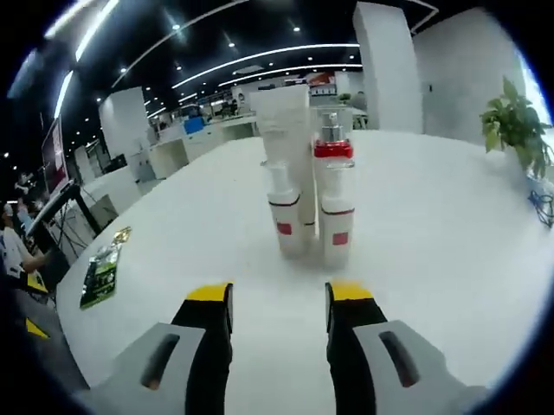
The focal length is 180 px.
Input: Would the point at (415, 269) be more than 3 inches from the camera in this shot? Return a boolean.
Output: true
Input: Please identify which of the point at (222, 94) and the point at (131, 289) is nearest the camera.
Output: the point at (131, 289)
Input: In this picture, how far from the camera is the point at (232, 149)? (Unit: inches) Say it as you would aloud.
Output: thirty-two inches
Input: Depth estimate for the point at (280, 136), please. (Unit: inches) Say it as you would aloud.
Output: seven inches
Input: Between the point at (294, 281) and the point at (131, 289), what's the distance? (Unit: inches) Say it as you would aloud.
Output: ten inches
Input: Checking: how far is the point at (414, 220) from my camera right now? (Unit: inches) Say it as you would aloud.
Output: nine inches
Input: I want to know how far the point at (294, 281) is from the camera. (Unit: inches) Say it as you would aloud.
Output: seven inches
